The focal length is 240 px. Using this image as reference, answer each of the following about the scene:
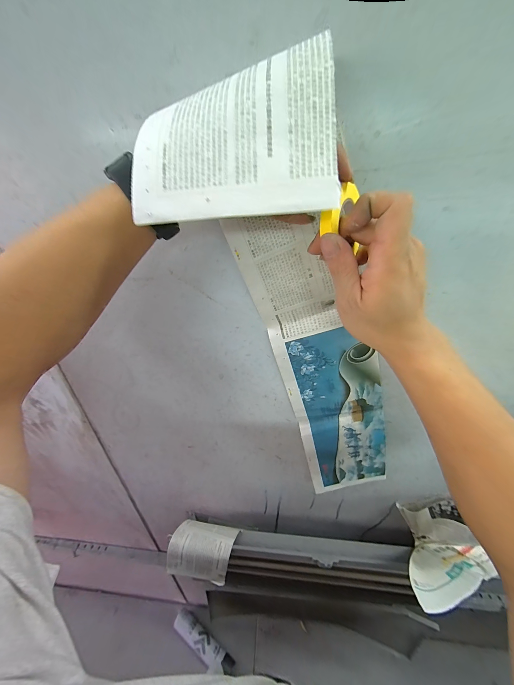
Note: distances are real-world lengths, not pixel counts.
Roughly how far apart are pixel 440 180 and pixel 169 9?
0.912 feet

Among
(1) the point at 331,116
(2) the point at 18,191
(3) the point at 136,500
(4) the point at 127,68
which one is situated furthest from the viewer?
(3) the point at 136,500

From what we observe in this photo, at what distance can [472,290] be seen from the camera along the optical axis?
0.924 feet

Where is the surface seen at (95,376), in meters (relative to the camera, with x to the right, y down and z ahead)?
(-0.271, 0.057, 0.402)

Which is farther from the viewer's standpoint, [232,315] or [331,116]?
[232,315]

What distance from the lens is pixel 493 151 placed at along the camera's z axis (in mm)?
218

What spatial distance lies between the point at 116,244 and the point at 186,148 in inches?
3.41

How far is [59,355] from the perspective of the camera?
218mm

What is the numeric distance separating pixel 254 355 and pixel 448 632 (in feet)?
2.885

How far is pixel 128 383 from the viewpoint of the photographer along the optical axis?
1.333 feet

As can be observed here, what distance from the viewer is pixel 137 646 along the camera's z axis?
92.5cm

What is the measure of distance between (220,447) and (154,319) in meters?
0.282

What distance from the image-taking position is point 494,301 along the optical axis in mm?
284

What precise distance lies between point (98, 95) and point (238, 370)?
1.113 ft

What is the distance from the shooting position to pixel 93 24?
0.665 ft

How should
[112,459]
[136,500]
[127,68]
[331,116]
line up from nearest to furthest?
[331,116]
[127,68]
[112,459]
[136,500]

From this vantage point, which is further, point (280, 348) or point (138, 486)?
point (138, 486)

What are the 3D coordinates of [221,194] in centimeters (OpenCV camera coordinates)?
(-2.4, -10.0, 16.2)

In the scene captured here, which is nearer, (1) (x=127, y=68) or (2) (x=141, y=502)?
(1) (x=127, y=68)

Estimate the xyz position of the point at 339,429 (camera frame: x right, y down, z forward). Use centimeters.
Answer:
(13.9, 14.6, 40.2)

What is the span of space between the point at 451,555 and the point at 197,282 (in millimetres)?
757

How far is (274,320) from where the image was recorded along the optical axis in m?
0.321

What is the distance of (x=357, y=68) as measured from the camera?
201 mm
